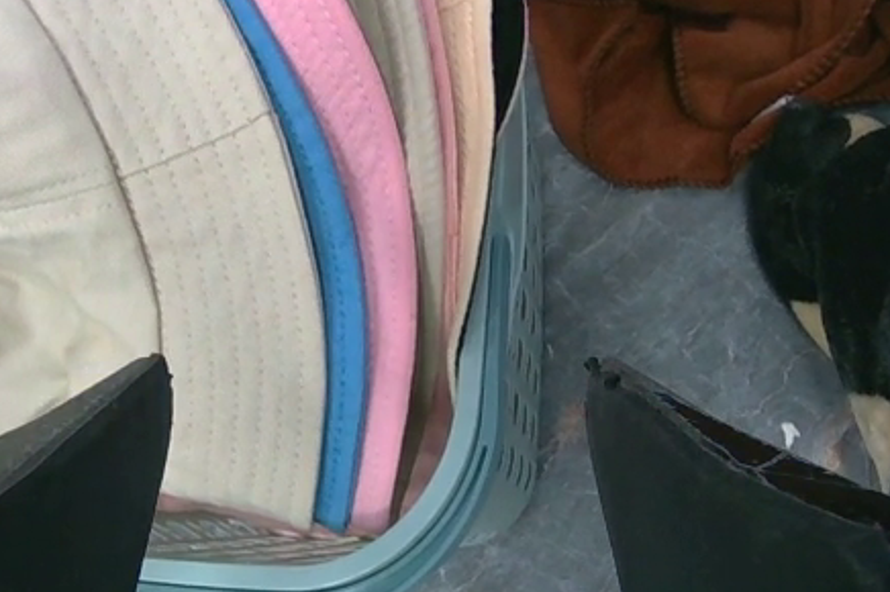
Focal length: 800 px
**Question:** Assuming grippers parked at each side edge of the image and the closer one picks things up, will the right gripper pick up the beige hat seen at (15, 184)?
**Answer:** no

**Question:** Would it be wrong to say the beige hat seen at (15, 184) is in the right half of the picture?
**Answer:** yes

